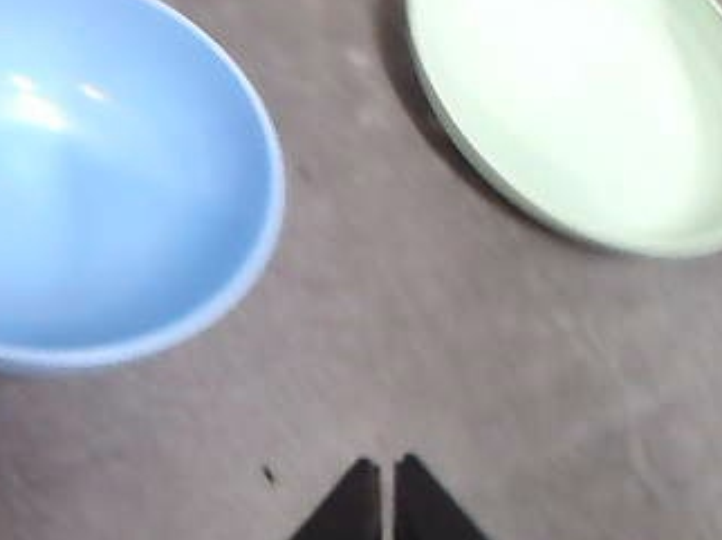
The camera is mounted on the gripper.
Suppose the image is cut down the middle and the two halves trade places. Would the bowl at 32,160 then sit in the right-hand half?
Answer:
yes
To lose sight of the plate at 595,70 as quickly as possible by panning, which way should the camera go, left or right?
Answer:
left
